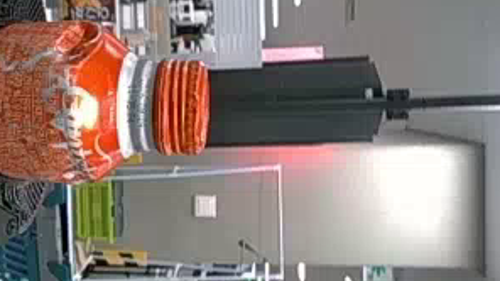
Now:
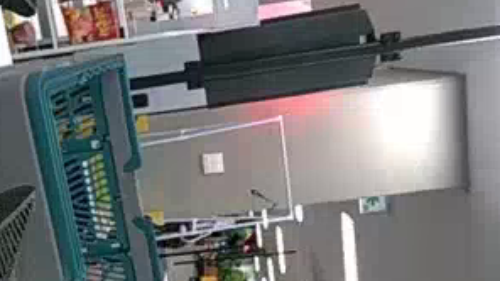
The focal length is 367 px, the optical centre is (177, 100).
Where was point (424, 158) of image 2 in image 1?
[437, 231]
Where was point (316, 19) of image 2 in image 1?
[321, 67]
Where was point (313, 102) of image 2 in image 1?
[317, 154]
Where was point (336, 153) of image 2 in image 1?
[338, 212]
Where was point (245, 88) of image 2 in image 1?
[240, 131]
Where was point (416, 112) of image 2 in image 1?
[429, 179]
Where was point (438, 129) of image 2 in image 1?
[452, 200]
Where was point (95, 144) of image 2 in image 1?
hidden
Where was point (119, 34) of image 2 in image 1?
hidden
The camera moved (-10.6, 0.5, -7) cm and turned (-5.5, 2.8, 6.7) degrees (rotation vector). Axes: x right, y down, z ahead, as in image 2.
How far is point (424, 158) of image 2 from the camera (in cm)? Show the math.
Same point in image 1: (437, 231)
Lens distortion: small
Without the rotation = (437, 231) rotated by (5.5, -2.8, -6.7) degrees = (416, 161)
Shift in x = 416 - 424 = -8 px, too small to triangulate
Depth ≈ 221.5 cm
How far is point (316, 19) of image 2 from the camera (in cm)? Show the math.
Same point in image 1: (321, 67)
Lens distortion: small
Without the rotation = (321, 67) rotated by (5.5, -2.8, -6.7) degrees = (296, 16)
Shift in x = 296 - 316 = -20 px
Pixels from centre = 296 - 177 = 119 px
Depth = (focal length · move right - pixels from centre · move ahead) / shift = (367 · (-10.6) - 119 · (-7)) / (-20) = (-3890.2 - (-833)) / (-20) = -3057.2 / (-20) = 152.9 cm
